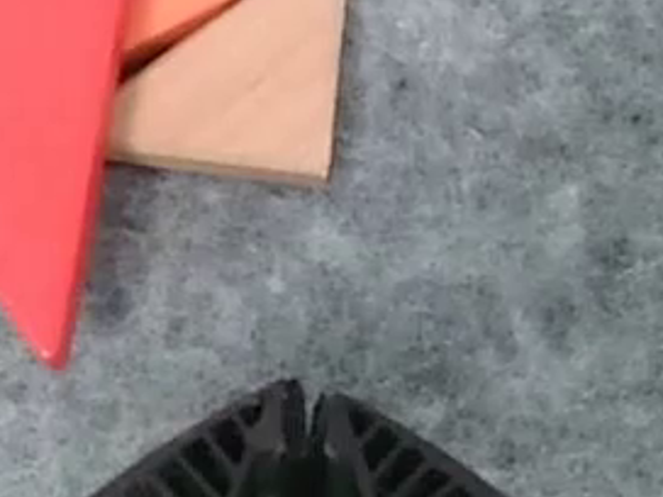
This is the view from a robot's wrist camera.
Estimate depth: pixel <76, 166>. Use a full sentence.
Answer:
Pixel <76, 166> is at a depth of 12.4 cm.
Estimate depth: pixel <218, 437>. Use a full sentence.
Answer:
Pixel <218, 437> is at a depth of 11.8 cm.
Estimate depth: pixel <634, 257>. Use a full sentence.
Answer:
Pixel <634, 257> is at a depth of 14.5 cm.
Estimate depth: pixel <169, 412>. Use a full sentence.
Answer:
Pixel <169, 412> is at a depth of 13.6 cm.
